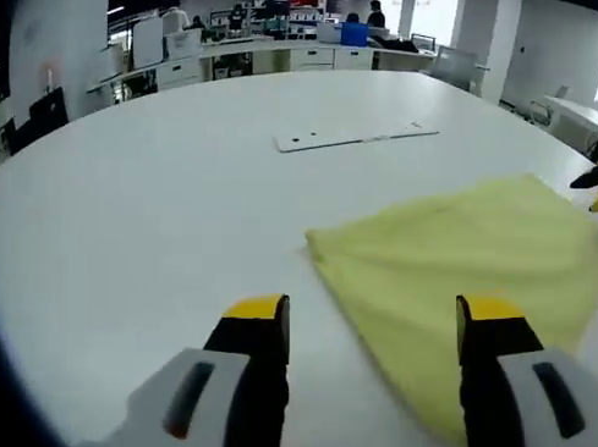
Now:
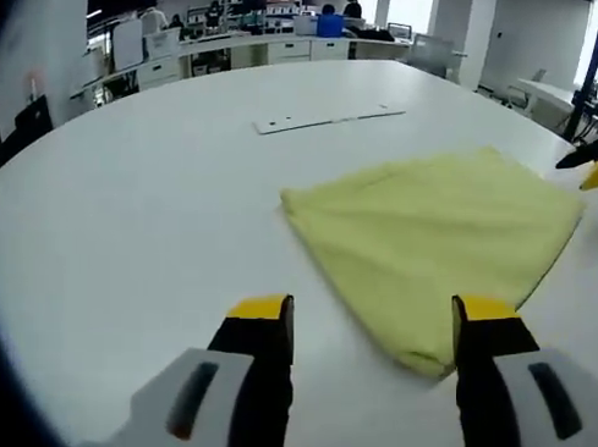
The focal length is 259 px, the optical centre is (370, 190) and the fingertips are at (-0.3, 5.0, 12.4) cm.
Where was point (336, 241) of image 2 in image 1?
[373, 297]
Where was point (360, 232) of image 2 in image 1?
[399, 286]
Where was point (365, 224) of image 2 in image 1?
[404, 275]
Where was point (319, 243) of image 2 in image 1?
[352, 299]
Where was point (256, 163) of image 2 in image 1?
[276, 187]
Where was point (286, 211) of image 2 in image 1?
[314, 257]
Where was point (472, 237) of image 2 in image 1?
[509, 284]
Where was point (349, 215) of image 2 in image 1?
[386, 264]
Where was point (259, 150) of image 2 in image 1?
[280, 170]
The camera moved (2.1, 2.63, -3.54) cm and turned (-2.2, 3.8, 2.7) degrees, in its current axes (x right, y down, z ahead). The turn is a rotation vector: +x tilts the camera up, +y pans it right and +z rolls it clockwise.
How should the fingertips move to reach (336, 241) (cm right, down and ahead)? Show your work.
Same point in image 1: (373, 297)
Lens distortion: too large to triangulate
Estimated depth ≈ 21.0 cm
Right of the camera = (x - centre x) * depth / focal length = (336 - 370) * 21.0 / 259 = -2.8 cm
Down from the camera = (y - centre y) * depth / focal length = (241 - 190) * 21.0 / 259 = 4.1 cm
Offset = (right, down, depth) - fingertips = (-2.8, 4.1, 21.0) - (-0.3, 5.0, 12.4) = (-2.5, -0.9, 8.6) cm
Between the fingers? no
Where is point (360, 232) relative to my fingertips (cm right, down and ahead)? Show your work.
Same point in image 1: (399, 286)
Lens distortion: too large to triangulate
Estimated depth ≈ 22.1 cm
Right of the camera = (x - centre x) * depth / focal length = (360 - 370) * 22.1 / 259 = -0.9 cm
Down from the camera = (y - centre y) * depth / focal length = (232 - 190) * 22.1 / 259 = 3.6 cm
Offset = (right, down, depth) - fingertips = (-0.9, 3.6, 22.1) - (-0.3, 5.0, 12.4) = (-0.6, -1.4, 9.7) cm
Between the fingers? no
